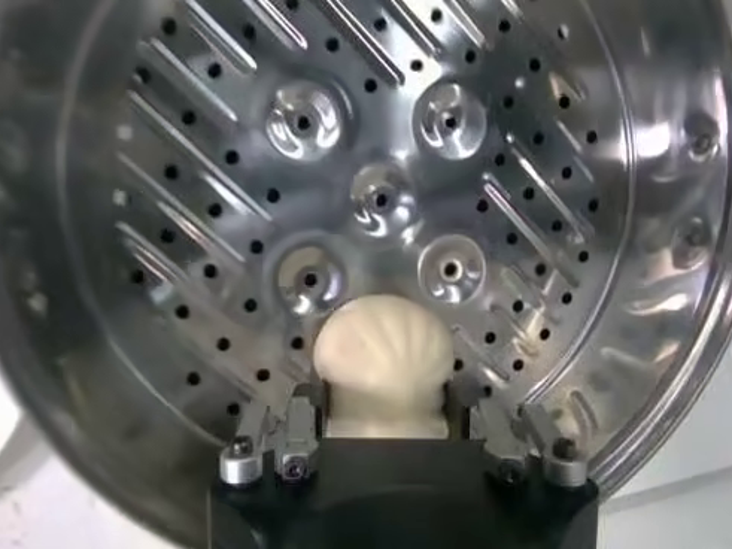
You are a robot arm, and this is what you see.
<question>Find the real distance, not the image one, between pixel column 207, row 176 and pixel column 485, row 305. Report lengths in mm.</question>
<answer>About 149 mm, straight-line.</answer>
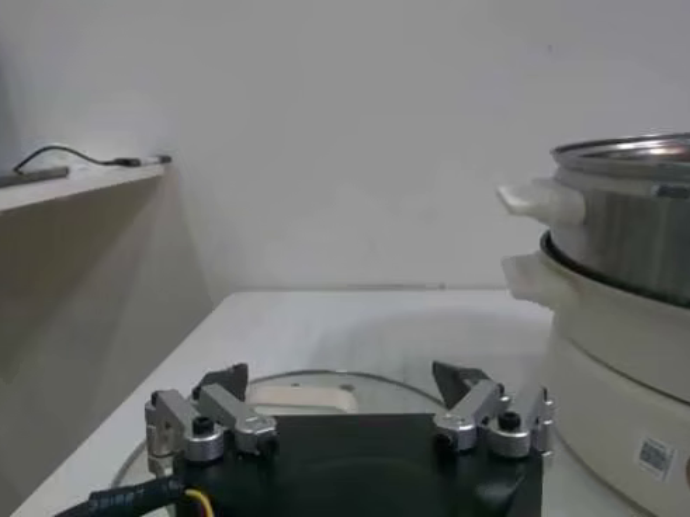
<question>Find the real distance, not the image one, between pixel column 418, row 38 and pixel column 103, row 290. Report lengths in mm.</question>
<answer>About 637 mm, straight-line.</answer>
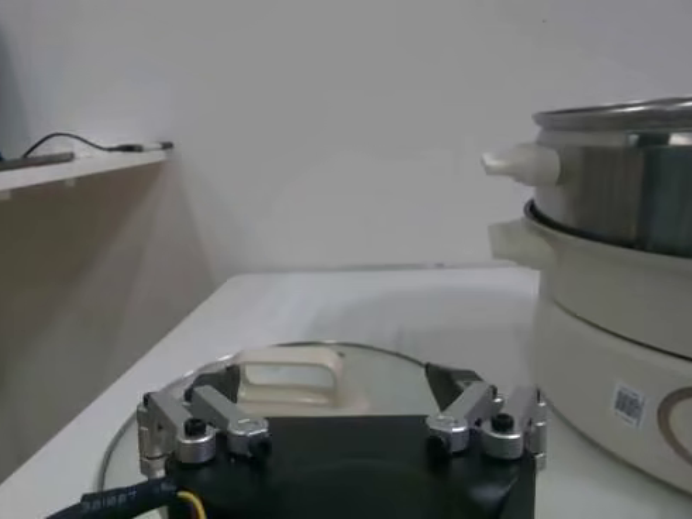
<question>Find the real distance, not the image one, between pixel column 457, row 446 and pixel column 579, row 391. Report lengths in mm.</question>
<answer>About 209 mm, straight-line.</answer>
